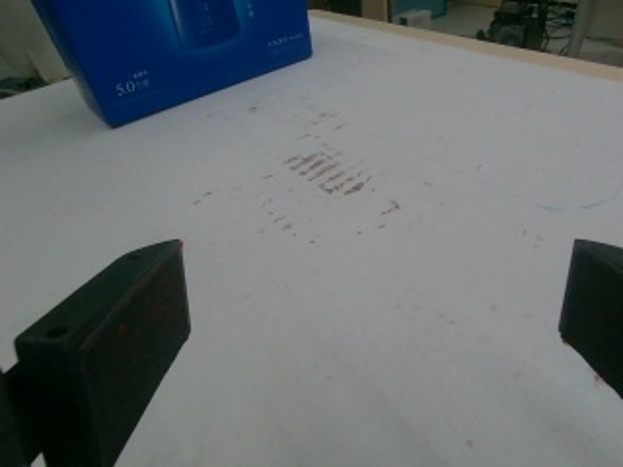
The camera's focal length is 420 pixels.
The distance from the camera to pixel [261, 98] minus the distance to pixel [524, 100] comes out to 10 cm.
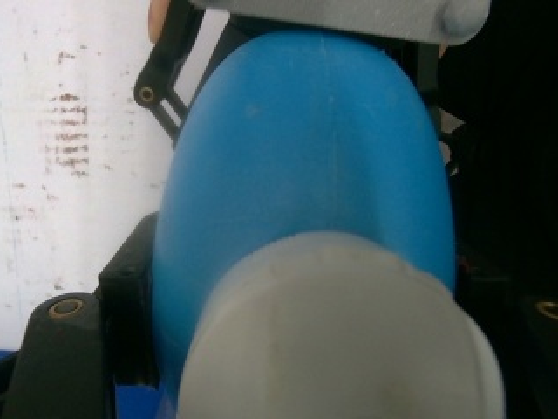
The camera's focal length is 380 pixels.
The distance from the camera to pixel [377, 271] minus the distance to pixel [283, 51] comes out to -3 cm.
